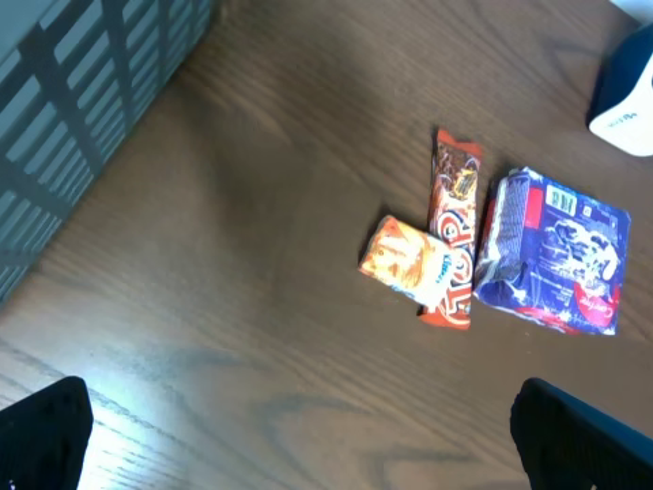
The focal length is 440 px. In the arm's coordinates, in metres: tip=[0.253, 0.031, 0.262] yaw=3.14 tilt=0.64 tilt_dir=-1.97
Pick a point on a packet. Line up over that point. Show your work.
Packet: at (455, 155)
Going straight down, the gripper lands at: (204, 329)
Error right in the image ≈ 0.221 m
Error up in the image ≈ 0.158 m
Image right, in the arm's axes = (cos(yaw), sin(yaw)) = (cos(3.14), sin(3.14)) = (-1.000, 0.002)
Image up, in the arm's axes = (-sin(yaw), cos(yaw)) = (-0.002, -1.000)
Move = error right · image right + error up · image up = 0.221 · (-1.000, 0.002) + 0.158 · (-0.002, -1.000) = (-0.221, -0.158) m
New position = tip + move = (0.253, 0.031) + (-0.221, -0.158) = (0.032, -0.127) m
Distance to move = √((-0.221)² + (-0.158)²) = 0.272 m
Lined up before moving (within 0.02 m)? 0.272 ≥ 0.02, so no
